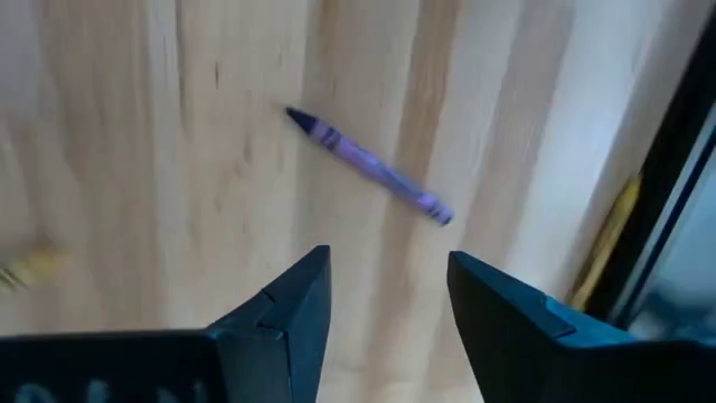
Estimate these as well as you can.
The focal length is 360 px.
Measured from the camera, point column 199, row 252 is 17 centimeters away.
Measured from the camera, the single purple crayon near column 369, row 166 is 17 centimeters away.
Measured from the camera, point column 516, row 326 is 7 centimeters away.
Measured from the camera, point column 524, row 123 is 17 centimeters away.
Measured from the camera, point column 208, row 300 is 18 centimeters away.
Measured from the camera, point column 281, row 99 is 15 centimeters away.
